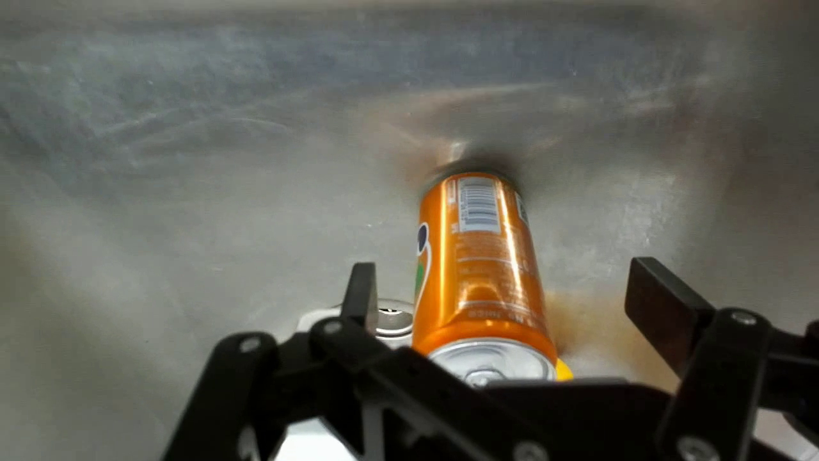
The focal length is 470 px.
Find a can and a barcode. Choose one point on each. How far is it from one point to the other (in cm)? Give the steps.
Can: pixel (478, 324), depth ~ 15.9 cm
Barcode: pixel (476, 187), depth ~ 22.3 cm
Difference across the image ~ 5.2 cm
Depth difference = 22.3 - 15.9 = 6.4 cm
Straight-line distance = sqrt(difference across the image**2 + depth difference**2) = sqrt(5.2**2 + 6.4**2) = 8.2 cm
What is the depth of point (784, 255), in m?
0.257
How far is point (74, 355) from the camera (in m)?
0.281
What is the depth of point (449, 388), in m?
0.084
